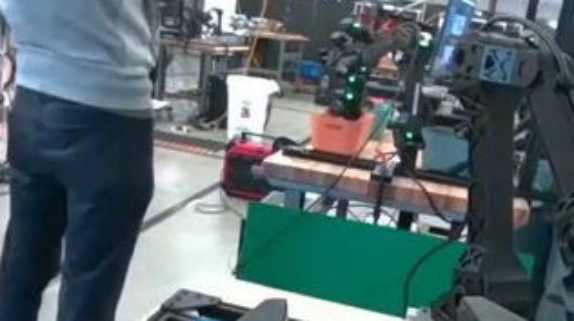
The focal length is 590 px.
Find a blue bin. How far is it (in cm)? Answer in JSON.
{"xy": [444, 155], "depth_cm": 184.9}
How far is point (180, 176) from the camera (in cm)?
461.6
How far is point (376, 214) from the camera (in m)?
1.78
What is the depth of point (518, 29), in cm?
63.0
